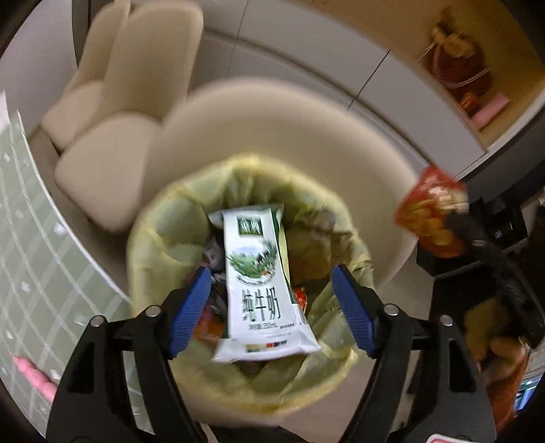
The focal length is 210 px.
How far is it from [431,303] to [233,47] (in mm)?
2114

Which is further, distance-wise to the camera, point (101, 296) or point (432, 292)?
point (432, 292)

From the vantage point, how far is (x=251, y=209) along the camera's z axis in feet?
0.710

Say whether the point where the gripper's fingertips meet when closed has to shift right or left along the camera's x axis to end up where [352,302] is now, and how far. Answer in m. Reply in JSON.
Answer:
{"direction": "right", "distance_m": 0.038}

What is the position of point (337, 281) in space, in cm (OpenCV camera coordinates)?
(3.6, 3.5, 10.5)

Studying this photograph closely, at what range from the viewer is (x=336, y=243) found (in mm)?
217

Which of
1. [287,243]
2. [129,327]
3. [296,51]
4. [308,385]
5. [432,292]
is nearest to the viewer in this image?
[129,327]

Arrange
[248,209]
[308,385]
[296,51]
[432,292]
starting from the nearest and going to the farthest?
[308,385] → [248,209] → [296,51] → [432,292]

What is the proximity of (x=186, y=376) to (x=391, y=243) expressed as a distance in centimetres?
26.5

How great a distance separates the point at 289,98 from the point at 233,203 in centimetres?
12.7

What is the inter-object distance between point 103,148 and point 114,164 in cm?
10.7

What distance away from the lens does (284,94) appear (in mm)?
177

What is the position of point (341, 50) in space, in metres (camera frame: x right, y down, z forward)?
(0.187, -0.441, 0.395)

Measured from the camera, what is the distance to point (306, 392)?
10.8 centimetres

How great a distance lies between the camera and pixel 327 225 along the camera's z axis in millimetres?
213

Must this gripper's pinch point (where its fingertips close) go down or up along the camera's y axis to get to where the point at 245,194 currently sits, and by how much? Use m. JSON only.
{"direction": "up", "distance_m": 0.060}

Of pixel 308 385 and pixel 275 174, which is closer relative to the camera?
pixel 308 385

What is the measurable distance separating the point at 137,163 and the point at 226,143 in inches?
21.81

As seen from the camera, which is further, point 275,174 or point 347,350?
point 275,174

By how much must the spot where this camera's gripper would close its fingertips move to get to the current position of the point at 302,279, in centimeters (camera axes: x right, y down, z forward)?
(3.9, 3.9, 11.3)

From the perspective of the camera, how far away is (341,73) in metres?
0.452

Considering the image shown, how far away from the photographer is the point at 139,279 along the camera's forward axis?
0.113 metres

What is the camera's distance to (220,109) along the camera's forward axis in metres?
0.175

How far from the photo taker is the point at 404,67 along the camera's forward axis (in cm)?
34.3

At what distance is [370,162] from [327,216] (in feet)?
0.249

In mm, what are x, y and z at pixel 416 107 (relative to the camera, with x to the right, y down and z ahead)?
(401, -303, 407)

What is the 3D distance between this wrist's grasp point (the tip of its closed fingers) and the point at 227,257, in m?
0.064
